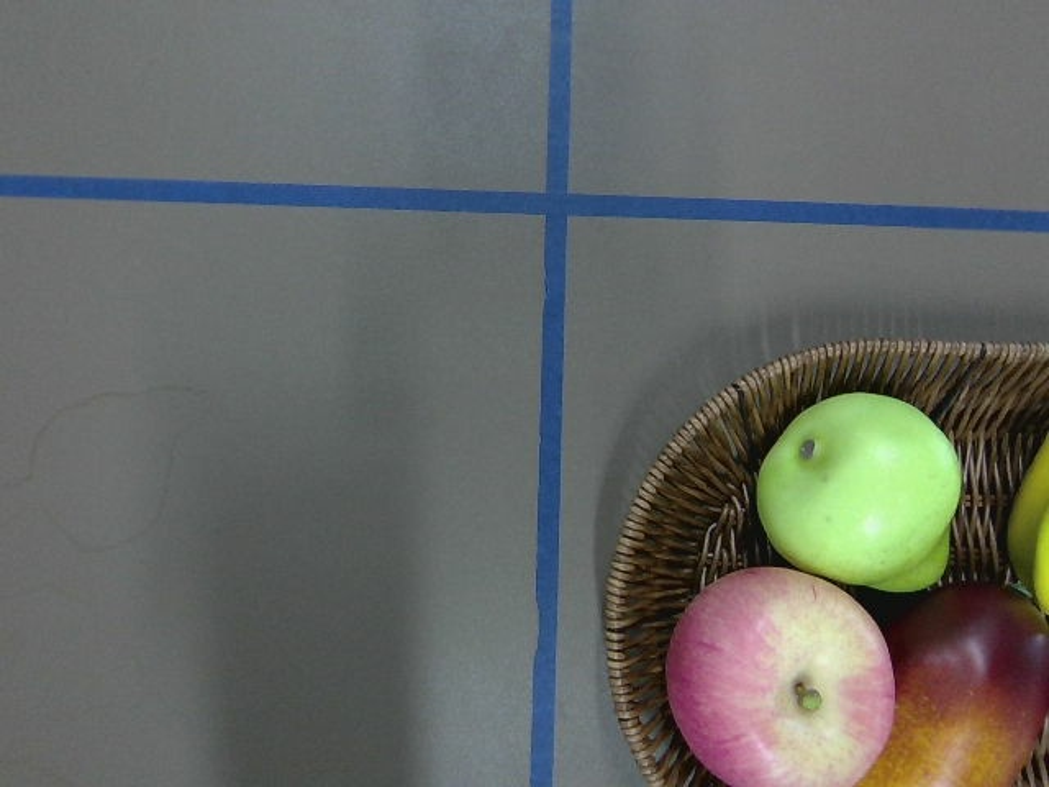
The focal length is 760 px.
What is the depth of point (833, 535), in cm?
28.1
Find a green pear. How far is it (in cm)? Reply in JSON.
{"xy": [861, 486], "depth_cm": 28.0}
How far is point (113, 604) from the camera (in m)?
0.334
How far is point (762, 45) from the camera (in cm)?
35.5
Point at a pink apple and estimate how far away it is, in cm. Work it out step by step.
Location: (782, 679)
Endpoints: (666, 677), (894, 677)
Apparent size = 894 - 666 = 228 px
Actual size ≈ 8.1 cm
Distance = focal length · actual size / apparent size = 760 · 8.1 / 228 = 27.0 cm
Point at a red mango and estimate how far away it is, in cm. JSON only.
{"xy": [967, 691], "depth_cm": 27.8}
